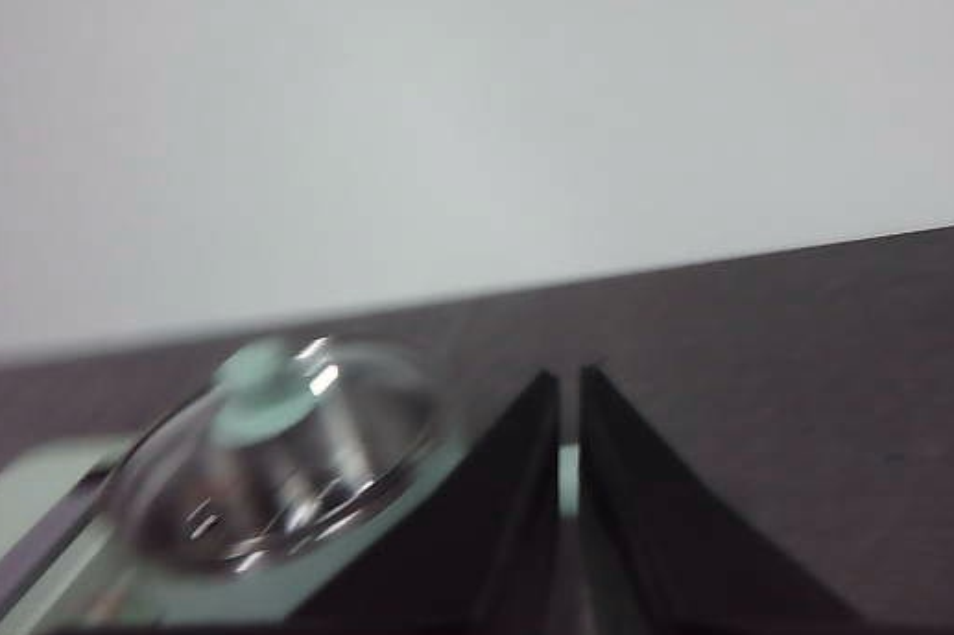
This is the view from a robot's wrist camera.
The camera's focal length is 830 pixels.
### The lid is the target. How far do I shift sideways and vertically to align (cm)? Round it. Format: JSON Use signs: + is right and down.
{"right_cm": -12, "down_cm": 18}

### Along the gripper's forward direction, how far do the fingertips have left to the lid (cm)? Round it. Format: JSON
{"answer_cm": 22}

